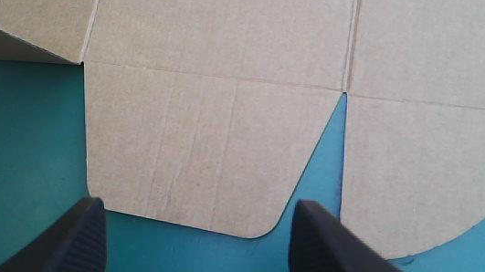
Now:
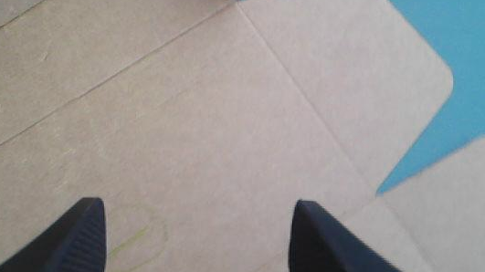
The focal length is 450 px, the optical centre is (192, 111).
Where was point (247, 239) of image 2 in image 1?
hidden
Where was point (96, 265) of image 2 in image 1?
on the gripper
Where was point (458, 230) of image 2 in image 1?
out of view
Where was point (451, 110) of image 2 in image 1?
out of view
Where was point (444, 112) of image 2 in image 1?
out of view
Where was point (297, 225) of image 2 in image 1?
on the gripper
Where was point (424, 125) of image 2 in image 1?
out of view
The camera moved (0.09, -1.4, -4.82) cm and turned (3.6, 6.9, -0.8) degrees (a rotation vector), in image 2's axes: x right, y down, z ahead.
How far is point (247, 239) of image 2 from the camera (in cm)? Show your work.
Same point in image 1: hidden, so can't triangulate
Estimated depth ~ 31.6 cm
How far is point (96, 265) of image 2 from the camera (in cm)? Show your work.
Same point in image 1: it moves with the camera, so can't triangulate
Estimated depth ~ 11.2 cm
